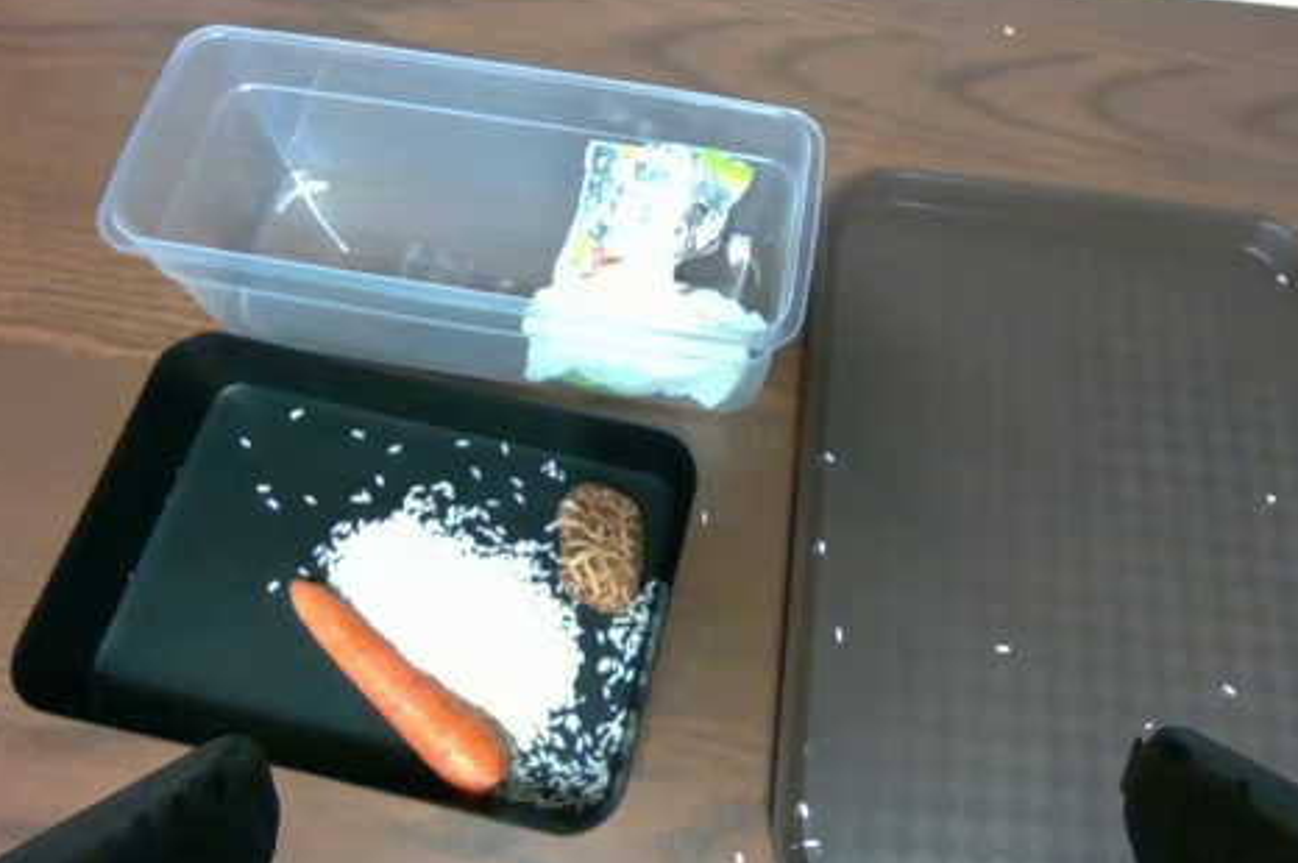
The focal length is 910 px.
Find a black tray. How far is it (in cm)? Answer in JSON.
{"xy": [168, 652], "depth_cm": 42.0}
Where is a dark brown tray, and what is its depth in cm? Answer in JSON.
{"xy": [1082, 569], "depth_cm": 45.9}
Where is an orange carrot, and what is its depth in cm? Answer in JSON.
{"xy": [447, 727], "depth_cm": 39.0}
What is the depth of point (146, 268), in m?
0.498
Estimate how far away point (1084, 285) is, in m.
0.523
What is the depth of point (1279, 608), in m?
0.456
